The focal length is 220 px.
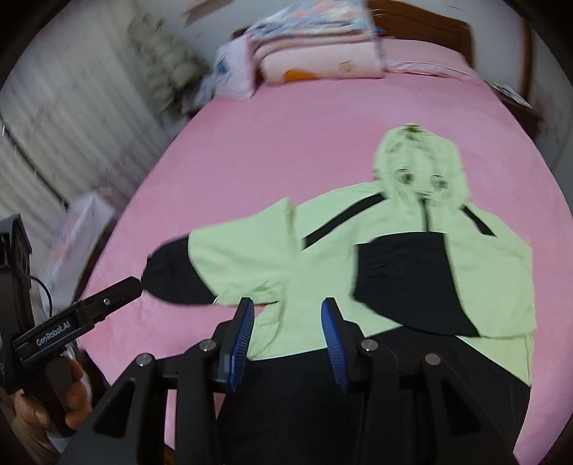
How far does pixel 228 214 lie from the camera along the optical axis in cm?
53.2

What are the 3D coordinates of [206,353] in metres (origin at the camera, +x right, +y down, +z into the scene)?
(-0.032, 0.043, 0.076)

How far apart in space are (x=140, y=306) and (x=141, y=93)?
5.885 ft

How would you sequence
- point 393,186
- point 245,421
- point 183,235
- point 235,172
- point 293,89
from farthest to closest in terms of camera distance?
point 293,89
point 235,172
point 183,235
point 393,186
point 245,421

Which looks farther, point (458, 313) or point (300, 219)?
point (300, 219)

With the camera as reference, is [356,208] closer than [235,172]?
Yes

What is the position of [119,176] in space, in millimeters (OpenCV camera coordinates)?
(-1322, -538, 1294)

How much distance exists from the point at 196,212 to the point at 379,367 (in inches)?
23.61

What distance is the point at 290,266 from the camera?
1.281ft

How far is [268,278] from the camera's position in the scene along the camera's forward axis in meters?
0.38

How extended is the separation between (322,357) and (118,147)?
1.89 meters

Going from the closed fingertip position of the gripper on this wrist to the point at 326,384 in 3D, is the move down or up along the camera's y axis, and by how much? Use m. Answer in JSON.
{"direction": "down", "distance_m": 0.171}

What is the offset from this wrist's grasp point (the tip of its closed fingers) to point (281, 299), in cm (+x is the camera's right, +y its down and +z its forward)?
(-1.0, 5.5, 23.1)

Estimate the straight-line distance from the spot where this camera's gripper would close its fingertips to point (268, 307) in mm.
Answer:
241

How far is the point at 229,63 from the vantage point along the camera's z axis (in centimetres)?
84.4

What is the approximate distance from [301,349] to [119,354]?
49.1cm

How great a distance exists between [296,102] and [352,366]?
3.178 feet

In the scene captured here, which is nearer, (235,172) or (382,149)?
(382,149)

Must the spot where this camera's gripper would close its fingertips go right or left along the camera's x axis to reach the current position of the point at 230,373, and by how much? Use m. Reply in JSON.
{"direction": "left", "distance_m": 0.022}

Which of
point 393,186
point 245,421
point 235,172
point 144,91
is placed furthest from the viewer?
point 144,91

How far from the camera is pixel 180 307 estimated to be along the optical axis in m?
0.42

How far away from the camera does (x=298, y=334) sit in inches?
12.87

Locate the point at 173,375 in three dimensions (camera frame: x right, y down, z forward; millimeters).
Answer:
(-44, 51, 65)

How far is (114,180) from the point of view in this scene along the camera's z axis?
49.90 inches

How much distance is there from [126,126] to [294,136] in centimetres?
153.8

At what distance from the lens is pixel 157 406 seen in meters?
0.05

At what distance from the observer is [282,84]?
965mm
